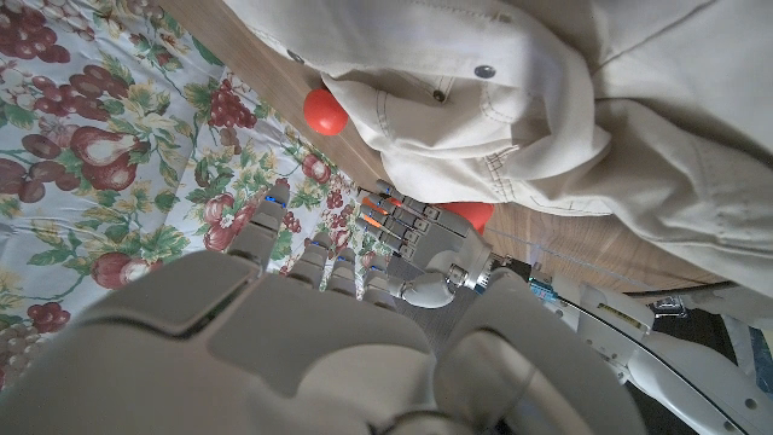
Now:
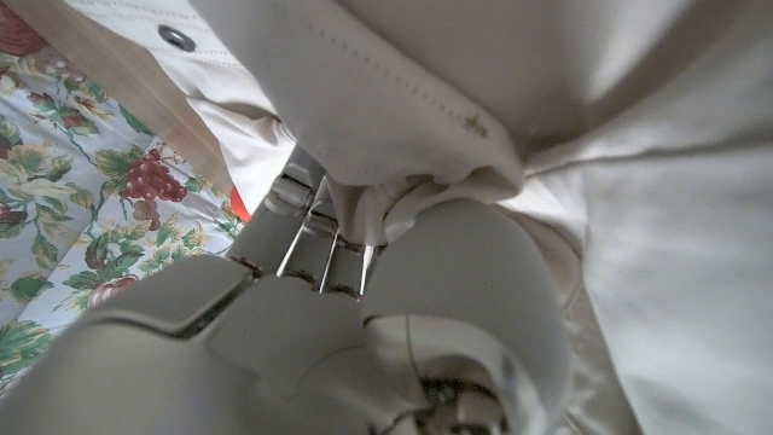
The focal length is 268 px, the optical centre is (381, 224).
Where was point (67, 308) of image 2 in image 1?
[191, 218]
